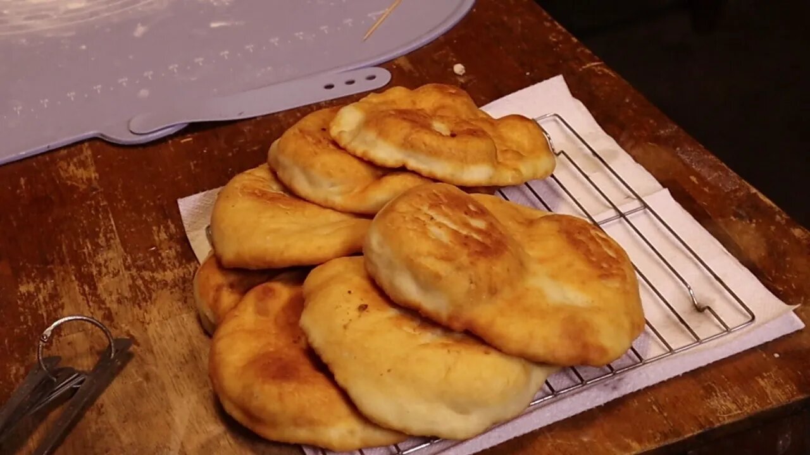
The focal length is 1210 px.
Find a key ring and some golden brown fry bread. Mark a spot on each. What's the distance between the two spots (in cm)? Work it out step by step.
Key ring: at (61, 321), depth ≈ 68.1 cm
Golden brown fry bread: at (507, 273), depth ≈ 62.1 cm
Difference in the image plane ≈ 24.8 cm
Depth difference = 68.1 - 62.1 = 6.0 cm
Distance = sqrt(difference in the image plane^2 + depth difference^2) = sqrt(24.8^2 + 6.0^2) = 25.5 cm
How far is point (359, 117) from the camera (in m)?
0.724
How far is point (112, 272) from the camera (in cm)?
75.1
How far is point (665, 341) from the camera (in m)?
0.678
